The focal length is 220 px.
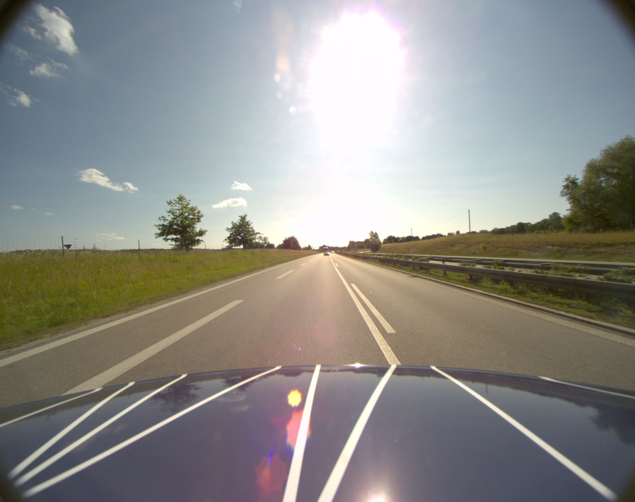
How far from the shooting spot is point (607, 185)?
3084 cm

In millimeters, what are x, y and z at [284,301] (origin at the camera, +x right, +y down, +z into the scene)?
(-1183, 1625, 7619)

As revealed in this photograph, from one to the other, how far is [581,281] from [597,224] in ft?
143

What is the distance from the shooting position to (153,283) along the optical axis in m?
12.2

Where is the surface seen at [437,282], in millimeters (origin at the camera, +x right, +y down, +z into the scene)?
(5418, 1320, 10162)

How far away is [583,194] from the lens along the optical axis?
31.5 m

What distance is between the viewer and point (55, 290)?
834 centimetres

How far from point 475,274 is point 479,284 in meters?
0.76

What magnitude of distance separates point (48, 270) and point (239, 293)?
27.7ft

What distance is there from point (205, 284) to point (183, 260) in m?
8.32

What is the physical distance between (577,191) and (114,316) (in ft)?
171

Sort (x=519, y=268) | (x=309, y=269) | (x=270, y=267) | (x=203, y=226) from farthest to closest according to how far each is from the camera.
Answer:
(x=203, y=226) → (x=270, y=267) → (x=309, y=269) → (x=519, y=268)

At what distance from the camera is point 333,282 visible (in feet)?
37.7

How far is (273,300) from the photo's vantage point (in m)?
7.72

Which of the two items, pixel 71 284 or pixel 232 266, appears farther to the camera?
pixel 232 266

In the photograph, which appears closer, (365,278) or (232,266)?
(365,278)

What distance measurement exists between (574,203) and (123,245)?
58.4m

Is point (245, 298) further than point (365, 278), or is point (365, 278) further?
point (365, 278)

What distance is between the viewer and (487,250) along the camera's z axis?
1351 inches

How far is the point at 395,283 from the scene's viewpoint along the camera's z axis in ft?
35.1

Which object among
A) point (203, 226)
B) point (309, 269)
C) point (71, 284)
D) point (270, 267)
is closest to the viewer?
point (71, 284)

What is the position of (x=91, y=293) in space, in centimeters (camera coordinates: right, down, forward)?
(-936, 165, 917)

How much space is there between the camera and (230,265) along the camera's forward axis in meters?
23.7
